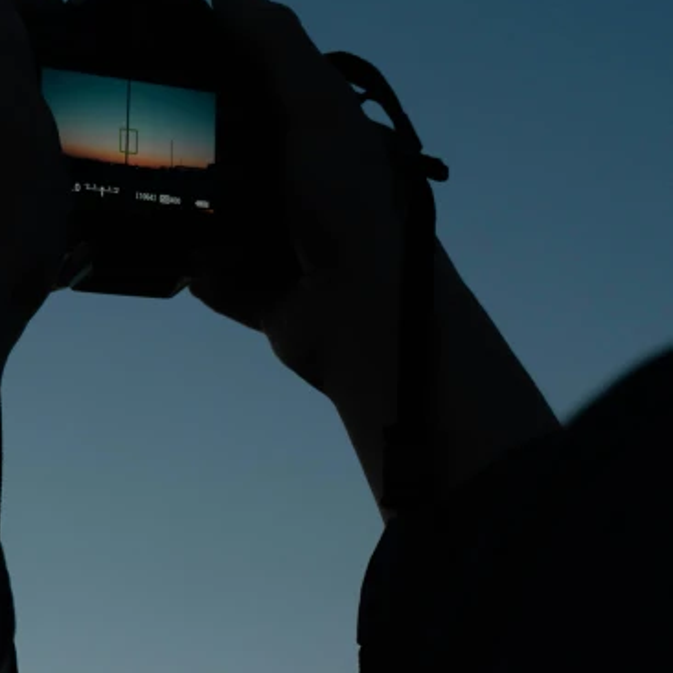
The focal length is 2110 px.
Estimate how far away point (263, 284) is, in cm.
77.5
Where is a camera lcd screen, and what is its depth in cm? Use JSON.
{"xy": [135, 140], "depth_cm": 74.6}
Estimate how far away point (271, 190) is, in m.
0.761
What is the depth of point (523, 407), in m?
0.664
